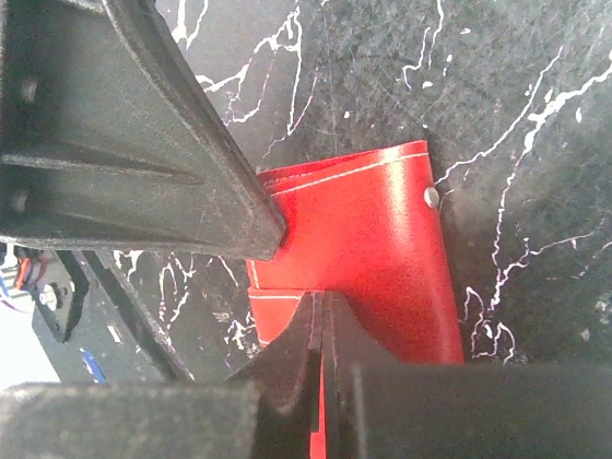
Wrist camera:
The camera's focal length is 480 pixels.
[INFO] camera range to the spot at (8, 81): 10.6 cm
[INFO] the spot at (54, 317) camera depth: 35.4 cm
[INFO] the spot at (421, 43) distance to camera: 13.2 cm
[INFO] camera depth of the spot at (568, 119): 11.0 cm
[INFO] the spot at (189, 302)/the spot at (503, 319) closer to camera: the spot at (503, 319)
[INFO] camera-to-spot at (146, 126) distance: 12.7 cm
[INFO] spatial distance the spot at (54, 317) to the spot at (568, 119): 35.8 cm
